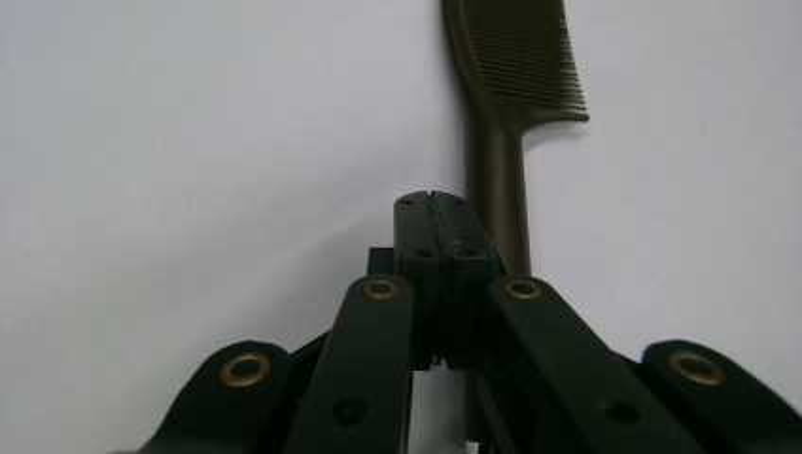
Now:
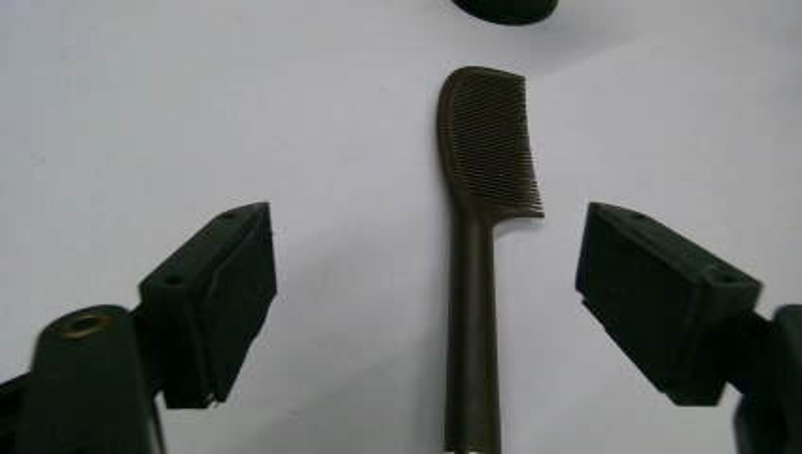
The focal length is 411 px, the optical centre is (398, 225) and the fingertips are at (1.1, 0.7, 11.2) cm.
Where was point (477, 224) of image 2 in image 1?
[501, 132]
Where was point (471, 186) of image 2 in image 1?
[491, 81]
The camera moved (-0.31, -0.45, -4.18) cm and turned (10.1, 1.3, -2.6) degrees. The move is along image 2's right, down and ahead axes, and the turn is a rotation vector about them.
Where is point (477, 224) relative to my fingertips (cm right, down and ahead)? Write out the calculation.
Match in image 1: (501, 132)
Lens distortion: small
Corrected for the turn = (501, 132) rotated by (-10.1, -1.3, 2.6) degrees = (491, 211)
Disparity in x = 491 - 477 = 14 px
Pixels from centre = 491 - 398 = 93 px
Depth = (focal length * move right - pixels from centre * move ahead) / disparity = (411 * (-0.31) - 93 * (-4.18)) / 14 = (-127.41 - (-388.74)) / 14 = 261.33 / 14 = 18.7 cm
Right of the camera = (x - centre x) * depth / focal length = (477 - 398) * 18.7 / 411 = 3.6 cm
Down from the camera = (y - centre y) * depth / focal length = (224 - 225) * 18.7 / 411 = 0.0 cm
From the fingertips = (right, down, depth) - fingertips = (3.6, 0.0, 18.7) - (1.1, 0.7, 11.2) = (2.5, -0.7, 7.5) cm
Between the fingers? no
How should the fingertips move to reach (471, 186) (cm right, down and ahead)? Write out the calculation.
Match in image 1: (491, 81)
Lens distortion: small
Corrected for the turn = (491, 81) rotated by (-10.1, -1.3, 2.6) degrees = (482, 163)
Disparity in y = 163 - 186 = -23 px
Pixels from centre = 163 - 225 = -62 px
Depth = (focal length * move down - pixels from centre * move ahead) / disparity = (411 * (-0.45) - (-62) * (-4.18)) / (-23) = (-184.95 - 259.16) / (-23) = -444.11 / (-23) = 19.3 cm
Right of the camera = (x - centre x) * depth / focal length = (471 - 398) * 19.3 / 411 = 3.4 cm
Down from the camera = (y - centre y) * depth / focal length = (186 - 225) * 19.3 / 411 = -1.8 cm
From the fingertips = (right, down, depth) - fingertips = (3.4, -1.8, 19.3) - (1.1, 0.7, 11.2) = (2.3, -2.5, 8.1) cm
Between the fingers? no
